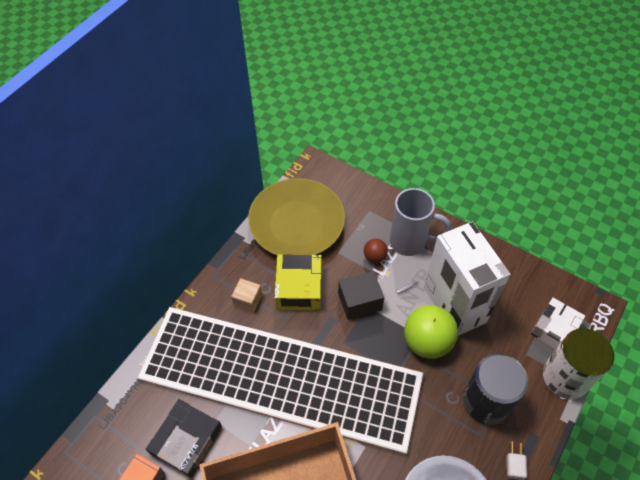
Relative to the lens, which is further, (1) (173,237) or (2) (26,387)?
(1) (173,237)

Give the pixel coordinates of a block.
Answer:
[246,295]

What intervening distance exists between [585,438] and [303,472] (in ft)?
3.48

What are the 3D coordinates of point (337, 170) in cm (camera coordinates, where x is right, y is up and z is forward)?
(3.4, 13.6, 125.6)

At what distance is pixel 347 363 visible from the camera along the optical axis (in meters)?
1.02

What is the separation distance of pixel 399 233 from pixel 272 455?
419 millimetres

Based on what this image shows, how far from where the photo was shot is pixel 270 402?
3.261ft

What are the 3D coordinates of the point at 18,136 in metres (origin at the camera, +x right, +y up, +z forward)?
(-0.390, 0.134, 0.831)

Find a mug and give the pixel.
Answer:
(413, 230)

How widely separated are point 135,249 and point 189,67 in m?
0.35

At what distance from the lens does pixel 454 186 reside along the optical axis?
2.15m

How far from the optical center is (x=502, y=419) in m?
0.97

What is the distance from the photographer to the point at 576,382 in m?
0.95

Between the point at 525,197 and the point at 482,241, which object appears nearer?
the point at 482,241

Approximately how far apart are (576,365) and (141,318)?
2.780ft

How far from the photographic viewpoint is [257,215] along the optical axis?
118.0cm

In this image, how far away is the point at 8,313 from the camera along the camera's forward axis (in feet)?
3.19

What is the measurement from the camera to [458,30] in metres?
2.57

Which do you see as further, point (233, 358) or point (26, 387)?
point (26, 387)
